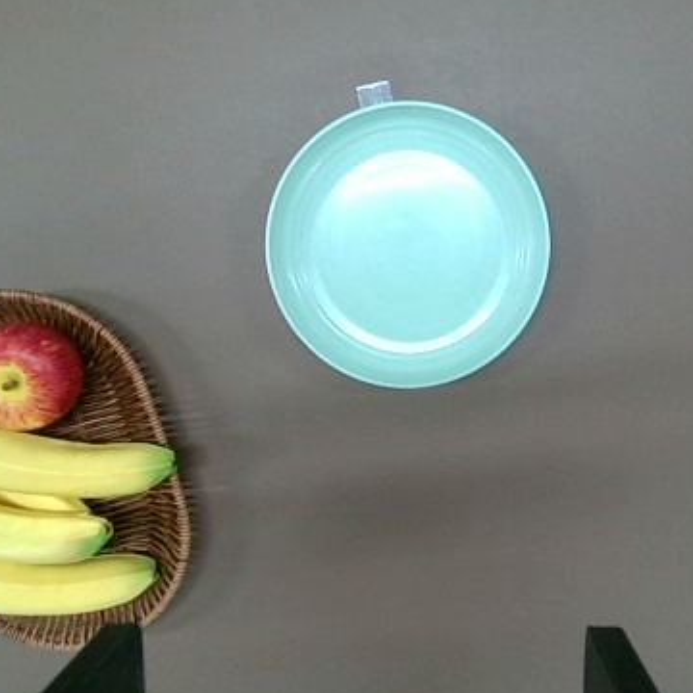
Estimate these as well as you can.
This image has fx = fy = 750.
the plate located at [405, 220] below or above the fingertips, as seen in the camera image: Above.
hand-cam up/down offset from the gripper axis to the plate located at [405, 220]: 12.8 centimetres up.
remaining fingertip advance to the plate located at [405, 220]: 38.1 centimetres.
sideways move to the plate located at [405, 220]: 0.3 centimetres right.
